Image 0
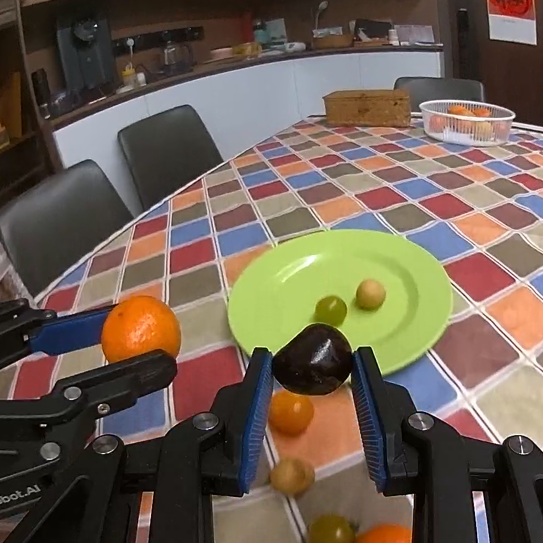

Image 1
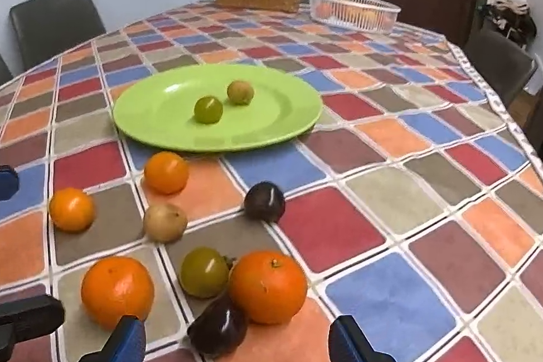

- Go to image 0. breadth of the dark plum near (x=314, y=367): 2.9 centimetres
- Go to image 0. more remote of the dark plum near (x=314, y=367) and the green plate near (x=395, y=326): the green plate
